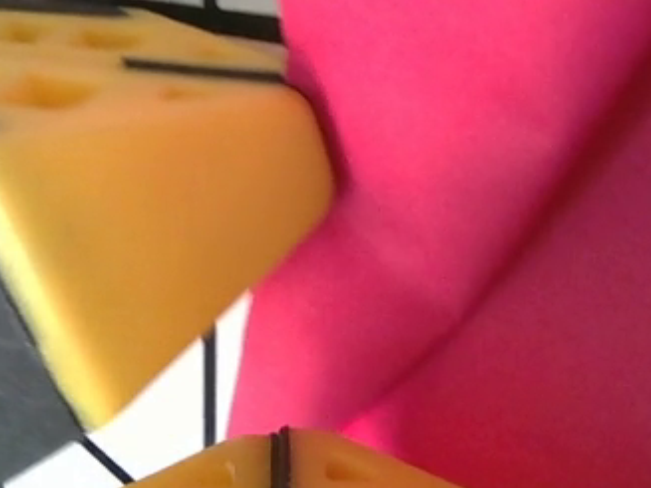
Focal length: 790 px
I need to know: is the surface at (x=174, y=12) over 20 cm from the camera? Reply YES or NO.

NO

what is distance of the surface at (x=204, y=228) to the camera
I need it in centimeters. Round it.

The surface at (x=204, y=228) sits about 8 cm away.

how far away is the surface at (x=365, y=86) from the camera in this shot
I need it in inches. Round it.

About 3 in from the camera.

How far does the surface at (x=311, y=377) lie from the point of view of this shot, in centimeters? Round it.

The depth is 11 cm.

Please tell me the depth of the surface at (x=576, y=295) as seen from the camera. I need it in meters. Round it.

That's 0.09 m.

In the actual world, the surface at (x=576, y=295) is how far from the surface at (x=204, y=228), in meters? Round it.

Best guess: 0.04 m.

